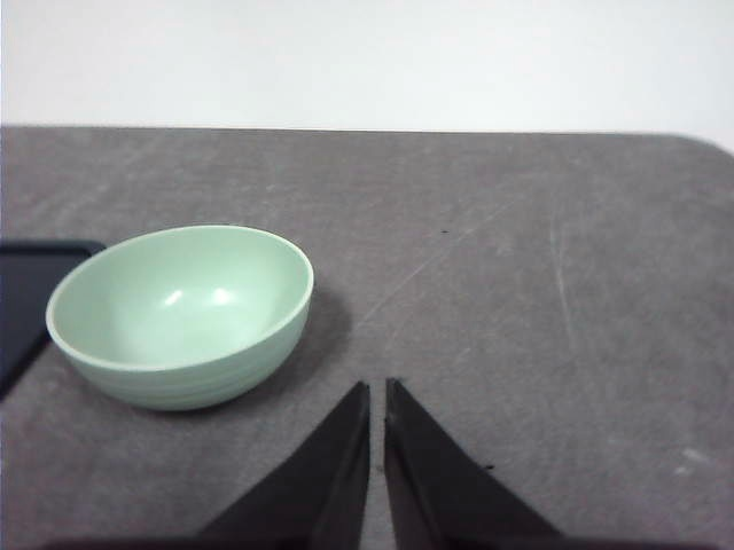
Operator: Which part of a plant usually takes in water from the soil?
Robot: The roots usually take in water from the soil.
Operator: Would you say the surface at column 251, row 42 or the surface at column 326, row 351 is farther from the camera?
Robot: My answer is the surface at column 251, row 42.
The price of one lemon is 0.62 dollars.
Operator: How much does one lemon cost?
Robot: 0.62 dollars
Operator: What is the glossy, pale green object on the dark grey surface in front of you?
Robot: It is a bowl.
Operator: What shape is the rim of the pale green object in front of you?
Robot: Its rim is rounded, like an oval.
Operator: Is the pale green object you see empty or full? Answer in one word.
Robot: Empty
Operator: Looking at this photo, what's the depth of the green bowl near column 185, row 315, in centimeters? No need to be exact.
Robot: 34 centimetres, roughly.
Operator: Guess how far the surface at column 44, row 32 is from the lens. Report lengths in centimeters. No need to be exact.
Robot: That's 63 centimetres.
